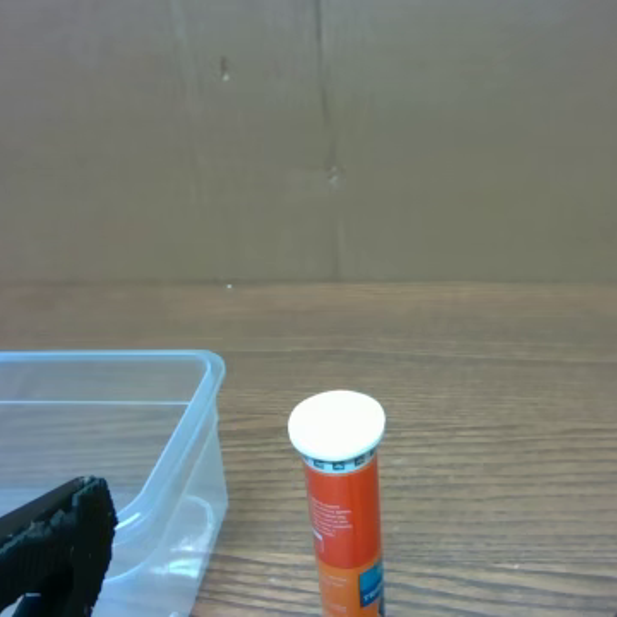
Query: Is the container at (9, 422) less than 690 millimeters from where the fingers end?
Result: Yes.
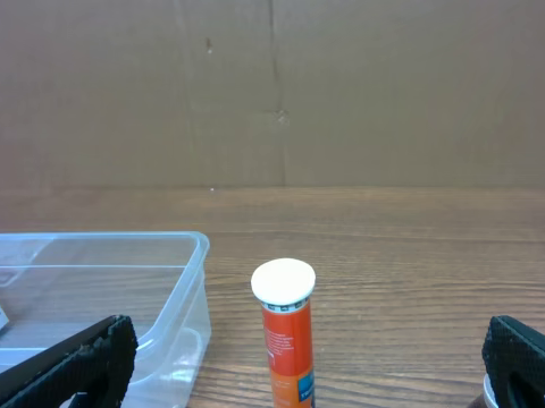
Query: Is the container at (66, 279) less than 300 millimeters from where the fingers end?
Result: No.
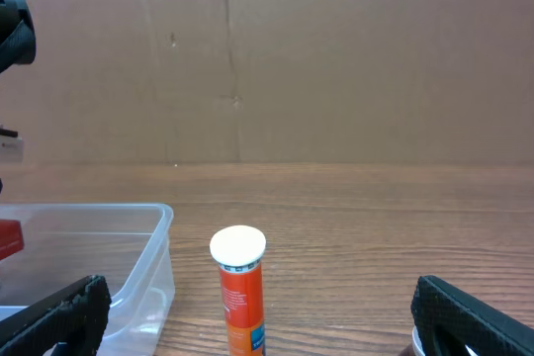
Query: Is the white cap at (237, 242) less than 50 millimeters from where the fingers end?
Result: No.
